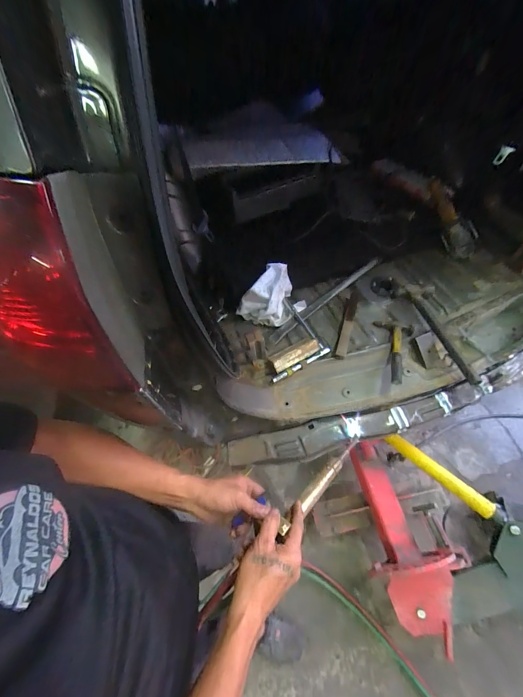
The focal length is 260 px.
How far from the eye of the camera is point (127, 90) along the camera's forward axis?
0.206m

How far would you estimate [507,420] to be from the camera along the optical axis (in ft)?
4.480

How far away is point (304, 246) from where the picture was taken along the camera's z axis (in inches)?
34.39

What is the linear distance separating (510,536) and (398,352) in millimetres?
730

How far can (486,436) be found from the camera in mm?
1325

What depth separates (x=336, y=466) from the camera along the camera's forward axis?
1.720 ft

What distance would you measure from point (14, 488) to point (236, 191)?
0.908 metres

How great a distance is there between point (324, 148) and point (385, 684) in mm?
1887

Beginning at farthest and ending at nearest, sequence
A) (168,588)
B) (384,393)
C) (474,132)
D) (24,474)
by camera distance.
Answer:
(474,132) > (384,393) > (168,588) > (24,474)

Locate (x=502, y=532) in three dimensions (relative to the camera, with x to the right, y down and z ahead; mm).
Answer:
(778, 594, 843)

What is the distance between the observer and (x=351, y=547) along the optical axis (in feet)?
3.641

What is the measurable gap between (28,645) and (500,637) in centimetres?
153.7

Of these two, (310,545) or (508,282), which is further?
(310,545)

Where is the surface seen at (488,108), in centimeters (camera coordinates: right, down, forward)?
(89.6, -95.1, 103.4)

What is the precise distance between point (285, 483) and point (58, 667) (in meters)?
1.061

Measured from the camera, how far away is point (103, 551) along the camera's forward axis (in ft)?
0.850

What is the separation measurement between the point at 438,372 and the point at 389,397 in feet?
0.570

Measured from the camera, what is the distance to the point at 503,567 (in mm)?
804

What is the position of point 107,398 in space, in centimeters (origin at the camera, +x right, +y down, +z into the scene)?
(-22.8, 7.3, 38.7)

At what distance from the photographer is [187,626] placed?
321 millimetres

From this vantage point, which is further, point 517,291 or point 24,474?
point 517,291

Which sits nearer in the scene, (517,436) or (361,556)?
(361,556)

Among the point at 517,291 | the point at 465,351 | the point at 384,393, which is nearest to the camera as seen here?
the point at 384,393
